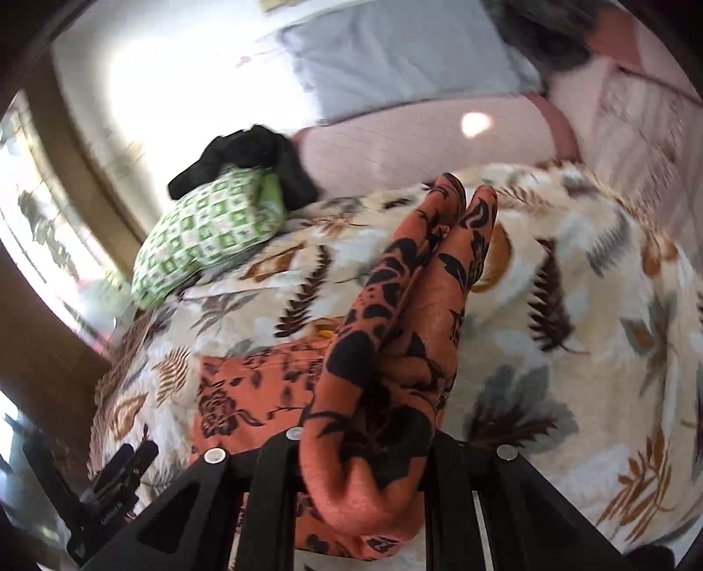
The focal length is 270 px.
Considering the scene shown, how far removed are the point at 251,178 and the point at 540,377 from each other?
2.250ft

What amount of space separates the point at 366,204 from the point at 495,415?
49.2 centimetres

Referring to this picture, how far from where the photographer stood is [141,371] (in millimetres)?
447

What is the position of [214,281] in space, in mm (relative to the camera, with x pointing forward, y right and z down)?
(536, -314, -63)

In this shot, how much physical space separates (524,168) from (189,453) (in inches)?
32.05

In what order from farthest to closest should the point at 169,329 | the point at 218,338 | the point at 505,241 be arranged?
the point at 169,329 > the point at 218,338 > the point at 505,241

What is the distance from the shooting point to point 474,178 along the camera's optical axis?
1.600 feet

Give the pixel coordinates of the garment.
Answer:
[396,343]

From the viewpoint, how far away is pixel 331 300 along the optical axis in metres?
0.407

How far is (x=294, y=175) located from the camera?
0.575 metres

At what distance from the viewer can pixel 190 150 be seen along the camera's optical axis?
771 millimetres

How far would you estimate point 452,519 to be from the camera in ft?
0.151

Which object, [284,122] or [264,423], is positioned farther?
[284,122]

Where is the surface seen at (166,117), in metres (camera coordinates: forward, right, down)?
(0.643, -0.736, -0.747)

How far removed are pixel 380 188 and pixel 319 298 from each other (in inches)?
12.47

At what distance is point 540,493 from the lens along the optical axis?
0.152 feet

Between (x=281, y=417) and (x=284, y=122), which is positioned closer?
(x=281, y=417)

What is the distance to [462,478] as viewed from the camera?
6.0 cm
